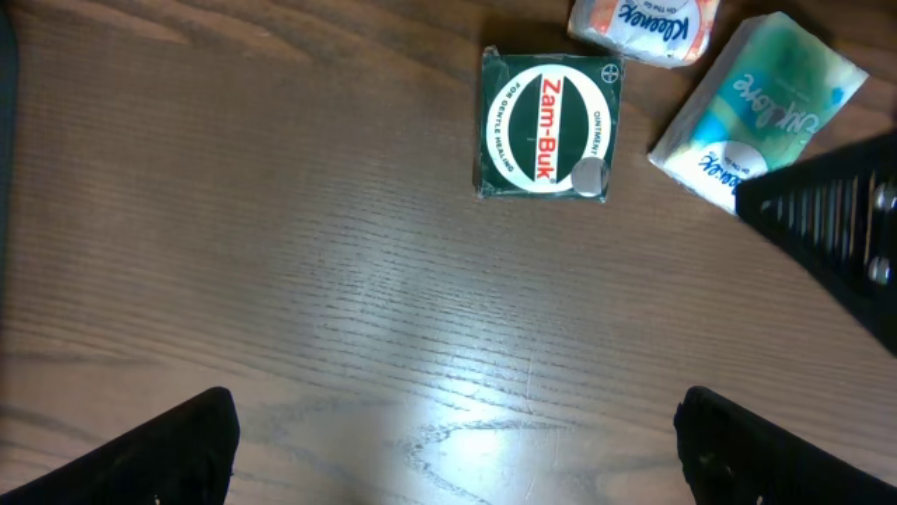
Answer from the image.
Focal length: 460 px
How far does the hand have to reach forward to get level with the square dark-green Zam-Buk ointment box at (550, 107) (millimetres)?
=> 137
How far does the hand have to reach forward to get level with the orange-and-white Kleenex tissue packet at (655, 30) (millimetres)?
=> 137
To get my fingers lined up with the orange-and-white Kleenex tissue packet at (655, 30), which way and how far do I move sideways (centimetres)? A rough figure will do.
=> right by 8
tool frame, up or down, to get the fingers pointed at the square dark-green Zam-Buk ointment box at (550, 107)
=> up
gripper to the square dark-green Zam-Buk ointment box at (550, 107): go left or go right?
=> right
